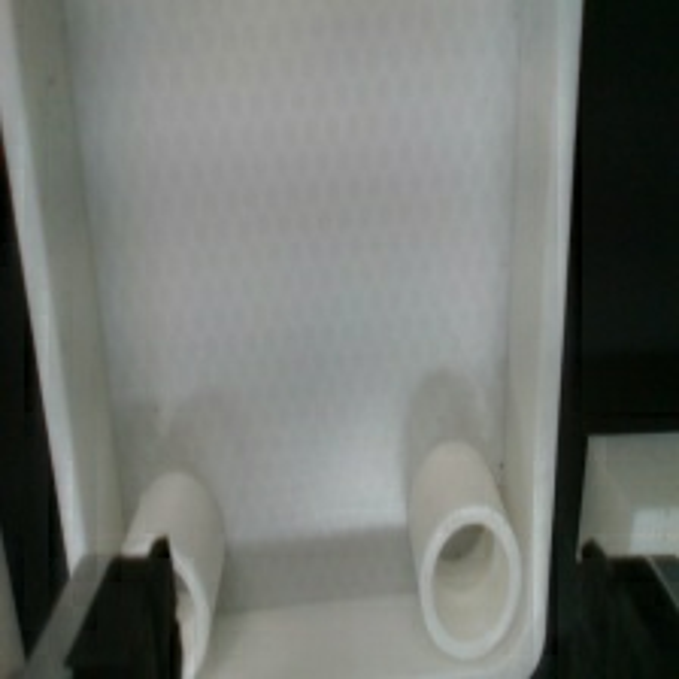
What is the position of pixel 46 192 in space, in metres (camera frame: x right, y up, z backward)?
(-0.085, 0.023, -0.137)

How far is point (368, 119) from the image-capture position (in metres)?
0.154

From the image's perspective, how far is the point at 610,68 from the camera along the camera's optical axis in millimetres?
156

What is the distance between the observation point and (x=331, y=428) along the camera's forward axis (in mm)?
174

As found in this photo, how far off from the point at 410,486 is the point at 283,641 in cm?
5.7

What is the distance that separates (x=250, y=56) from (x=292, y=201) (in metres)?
0.028

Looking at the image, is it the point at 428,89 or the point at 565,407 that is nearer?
the point at 428,89

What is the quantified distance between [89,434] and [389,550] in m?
0.108

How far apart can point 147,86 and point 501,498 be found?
0.147 meters

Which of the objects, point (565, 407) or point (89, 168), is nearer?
point (89, 168)

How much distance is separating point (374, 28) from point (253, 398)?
8.2 centimetres

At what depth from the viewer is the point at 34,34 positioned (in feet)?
0.441

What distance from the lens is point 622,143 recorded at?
0.526ft

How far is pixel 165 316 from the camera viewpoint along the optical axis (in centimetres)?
16.4

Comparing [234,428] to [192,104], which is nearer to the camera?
[192,104]

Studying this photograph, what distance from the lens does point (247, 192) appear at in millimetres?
157

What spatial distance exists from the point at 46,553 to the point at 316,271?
0.389 feet

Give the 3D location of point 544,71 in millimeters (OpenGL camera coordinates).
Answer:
(60, 45, -145)

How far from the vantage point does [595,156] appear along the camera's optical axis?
0.527ft

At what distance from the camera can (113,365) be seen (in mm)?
167

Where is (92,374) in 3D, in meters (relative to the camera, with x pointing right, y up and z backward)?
(-0.084, -0.008, -0.160)
